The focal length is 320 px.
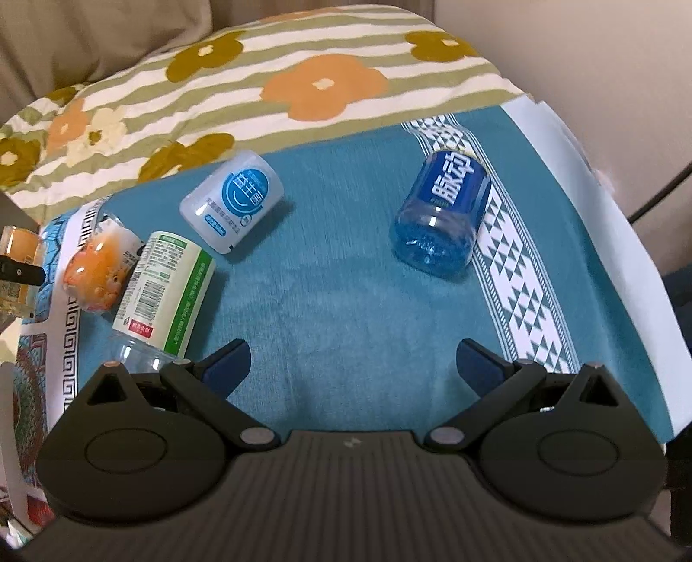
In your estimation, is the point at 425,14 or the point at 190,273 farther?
the point at 425,14

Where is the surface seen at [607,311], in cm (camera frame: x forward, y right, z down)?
(22.9, 23.8, 4.0)

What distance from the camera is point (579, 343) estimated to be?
225 millimetres

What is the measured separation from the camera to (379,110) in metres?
0.612

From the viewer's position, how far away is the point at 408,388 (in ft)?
0.723

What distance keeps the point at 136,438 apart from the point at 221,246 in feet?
0.674

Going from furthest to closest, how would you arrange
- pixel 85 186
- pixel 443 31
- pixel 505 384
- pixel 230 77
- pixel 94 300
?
pixel 443 31 > pixel 230 77 > pixel 85 186 > pixel 94 300 > pixel 505 384

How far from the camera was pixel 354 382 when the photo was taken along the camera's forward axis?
0.223 m

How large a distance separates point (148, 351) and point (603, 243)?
15.07 inches

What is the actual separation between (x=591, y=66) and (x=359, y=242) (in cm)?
75.8

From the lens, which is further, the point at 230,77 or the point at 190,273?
the point at 230,77

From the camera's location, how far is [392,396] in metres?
0.218

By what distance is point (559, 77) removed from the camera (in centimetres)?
60.8

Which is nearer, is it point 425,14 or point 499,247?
point 499,247

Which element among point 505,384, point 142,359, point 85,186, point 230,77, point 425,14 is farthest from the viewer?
point 425,14

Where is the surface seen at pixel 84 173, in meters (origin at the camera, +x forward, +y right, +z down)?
(0.592, -0.691, -0.247)

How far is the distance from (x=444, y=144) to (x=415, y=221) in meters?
0.159

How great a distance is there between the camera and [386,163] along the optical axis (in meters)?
0.309

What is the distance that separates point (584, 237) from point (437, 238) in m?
0.183

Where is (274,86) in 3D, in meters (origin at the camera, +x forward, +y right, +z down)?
(0.665, -0.183, -0.435)

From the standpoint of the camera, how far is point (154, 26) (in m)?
0.773

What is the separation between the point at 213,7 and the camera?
0.824m

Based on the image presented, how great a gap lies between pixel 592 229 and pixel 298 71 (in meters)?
0.728
